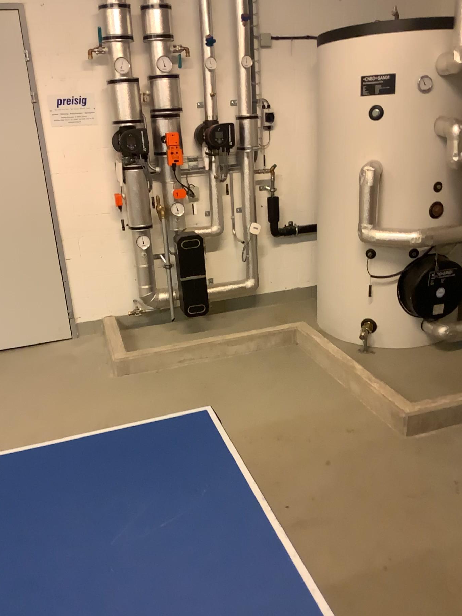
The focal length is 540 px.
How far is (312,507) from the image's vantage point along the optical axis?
221 cm

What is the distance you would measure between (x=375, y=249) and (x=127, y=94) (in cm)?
186

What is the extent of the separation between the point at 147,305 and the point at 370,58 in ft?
7.37

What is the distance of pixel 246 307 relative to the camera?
4.29 metres

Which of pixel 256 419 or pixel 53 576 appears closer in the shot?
pixel 53 576

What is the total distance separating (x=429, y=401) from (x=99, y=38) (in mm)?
2923

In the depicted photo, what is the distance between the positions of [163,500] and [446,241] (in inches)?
109

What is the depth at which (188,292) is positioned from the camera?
12.5 feet

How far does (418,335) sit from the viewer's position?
351 centimetres

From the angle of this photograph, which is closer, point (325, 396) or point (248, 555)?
point (248, 555)

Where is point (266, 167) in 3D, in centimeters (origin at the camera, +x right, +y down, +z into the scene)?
(27, -107, 409)

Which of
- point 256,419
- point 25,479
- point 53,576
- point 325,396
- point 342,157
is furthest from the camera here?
point 342,157

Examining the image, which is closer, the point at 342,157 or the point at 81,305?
the point at 342,157

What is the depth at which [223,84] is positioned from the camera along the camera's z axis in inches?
147

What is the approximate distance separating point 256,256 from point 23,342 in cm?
189

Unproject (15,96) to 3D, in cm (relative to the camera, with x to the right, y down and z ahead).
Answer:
(-138, -136, 343)

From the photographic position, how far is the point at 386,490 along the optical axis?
229 cm

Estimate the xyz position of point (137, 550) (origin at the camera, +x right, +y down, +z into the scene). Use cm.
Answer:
(-18, 46, 103)

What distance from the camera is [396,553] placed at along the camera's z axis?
1970mm

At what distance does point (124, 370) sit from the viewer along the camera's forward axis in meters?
3.40

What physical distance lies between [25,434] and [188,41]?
105 inches

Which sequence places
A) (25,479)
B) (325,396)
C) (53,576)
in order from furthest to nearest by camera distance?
1. (325,396)
2. (25,479)
3. (53,576)

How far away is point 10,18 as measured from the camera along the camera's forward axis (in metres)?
3.29
